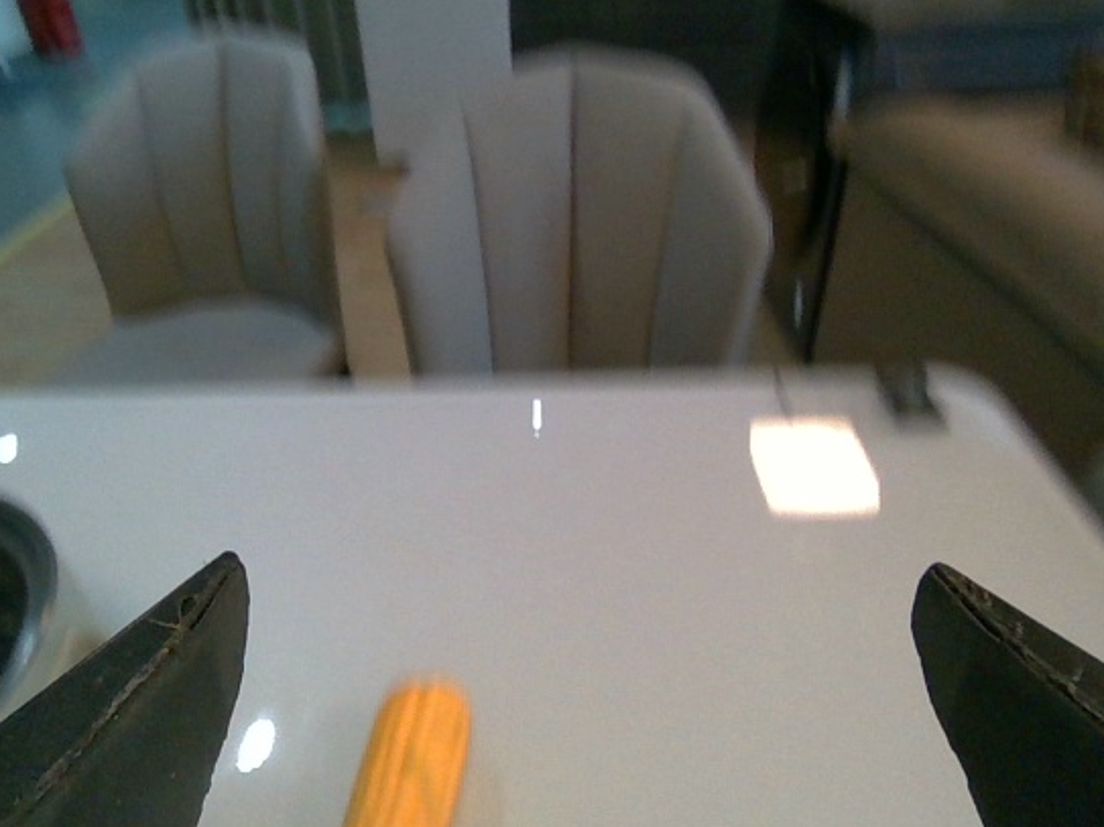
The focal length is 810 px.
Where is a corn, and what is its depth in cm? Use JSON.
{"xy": [411, 771], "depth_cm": 35.5}
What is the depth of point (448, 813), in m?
0.355
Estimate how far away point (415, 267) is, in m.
0.939
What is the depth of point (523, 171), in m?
0.969
